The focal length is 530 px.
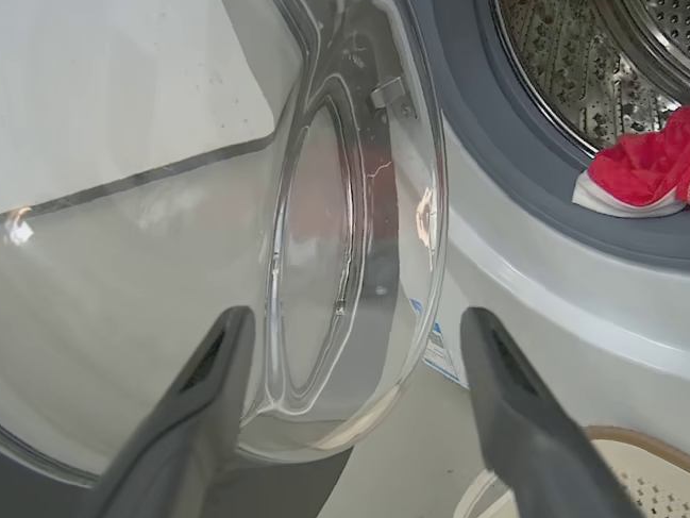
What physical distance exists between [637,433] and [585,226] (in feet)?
0.598

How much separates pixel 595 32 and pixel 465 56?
280 mm

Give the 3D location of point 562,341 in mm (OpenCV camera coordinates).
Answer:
(187, 71, 450)

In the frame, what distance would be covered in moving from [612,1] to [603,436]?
475 millimetres

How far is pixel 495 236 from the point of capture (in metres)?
0.463

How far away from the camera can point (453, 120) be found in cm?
41.7

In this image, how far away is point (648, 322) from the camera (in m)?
0.384

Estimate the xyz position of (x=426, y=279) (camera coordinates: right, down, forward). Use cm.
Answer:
(4.4, 1.1, 28.3)

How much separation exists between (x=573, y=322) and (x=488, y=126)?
0.176 m

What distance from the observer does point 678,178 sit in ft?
1.144

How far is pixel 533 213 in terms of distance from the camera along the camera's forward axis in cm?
41.6

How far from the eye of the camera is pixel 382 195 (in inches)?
10.35

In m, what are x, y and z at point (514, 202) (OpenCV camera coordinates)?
(0.138, -0.046, 0.424)

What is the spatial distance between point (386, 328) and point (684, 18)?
1.806ft

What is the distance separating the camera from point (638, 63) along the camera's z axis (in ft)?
1.937

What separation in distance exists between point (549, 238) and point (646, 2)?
0.359 m

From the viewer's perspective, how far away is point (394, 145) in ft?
0.874

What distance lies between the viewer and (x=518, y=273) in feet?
1.512
